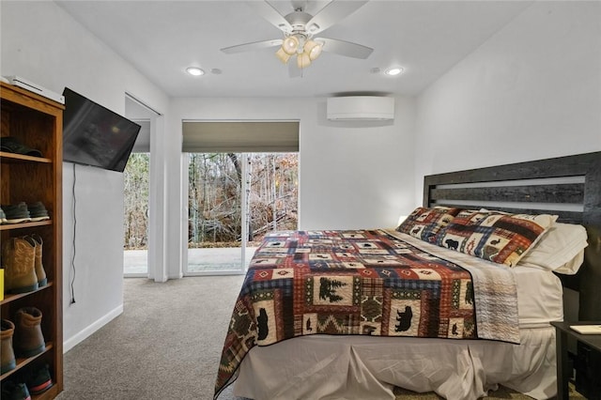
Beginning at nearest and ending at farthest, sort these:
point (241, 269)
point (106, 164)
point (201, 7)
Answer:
point (201, 7) < point (106, 164) < point (241, 269)

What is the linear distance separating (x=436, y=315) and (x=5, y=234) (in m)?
2.47

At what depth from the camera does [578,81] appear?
1.76 meters

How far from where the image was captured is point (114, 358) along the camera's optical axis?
2080mm

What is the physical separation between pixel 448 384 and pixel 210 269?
3401mm

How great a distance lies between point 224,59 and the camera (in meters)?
2.90

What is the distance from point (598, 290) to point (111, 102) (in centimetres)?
386

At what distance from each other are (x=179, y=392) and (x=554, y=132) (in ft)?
9.47

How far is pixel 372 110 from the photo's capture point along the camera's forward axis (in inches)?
151

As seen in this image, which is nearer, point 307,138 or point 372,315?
point 372,315

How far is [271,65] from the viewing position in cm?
302

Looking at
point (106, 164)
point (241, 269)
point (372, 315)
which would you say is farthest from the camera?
point (241, 269)

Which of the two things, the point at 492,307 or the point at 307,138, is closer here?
the point at 492,307

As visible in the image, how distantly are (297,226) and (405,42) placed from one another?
8.83 ft

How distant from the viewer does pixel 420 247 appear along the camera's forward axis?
2.37m

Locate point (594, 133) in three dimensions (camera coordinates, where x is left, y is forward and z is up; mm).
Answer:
(-1698, 1666, 382)

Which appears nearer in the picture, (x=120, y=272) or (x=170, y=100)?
(x=120, y=272)

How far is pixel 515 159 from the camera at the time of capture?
2266 mm

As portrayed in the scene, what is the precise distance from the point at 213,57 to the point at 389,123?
8.08ft

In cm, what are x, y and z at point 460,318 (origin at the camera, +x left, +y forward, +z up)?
(-88, 160, -66)

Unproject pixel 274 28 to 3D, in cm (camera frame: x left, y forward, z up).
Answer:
(21, 237, 141)

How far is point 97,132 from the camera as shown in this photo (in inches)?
93.1

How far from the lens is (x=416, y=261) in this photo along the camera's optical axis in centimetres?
188
